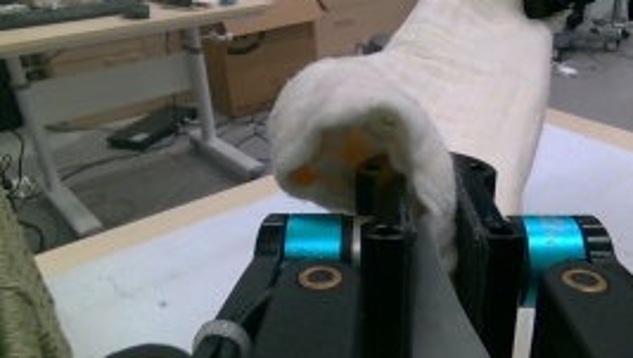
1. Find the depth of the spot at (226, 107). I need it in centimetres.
Around 256.9 centimetres
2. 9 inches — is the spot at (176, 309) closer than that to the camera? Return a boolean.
False
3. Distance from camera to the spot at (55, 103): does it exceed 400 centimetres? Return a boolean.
False
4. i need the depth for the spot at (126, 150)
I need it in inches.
Around 90.8 inches
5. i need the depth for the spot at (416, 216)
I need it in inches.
Around 3.6 inches
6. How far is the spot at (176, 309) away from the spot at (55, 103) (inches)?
Around 63.9 inches
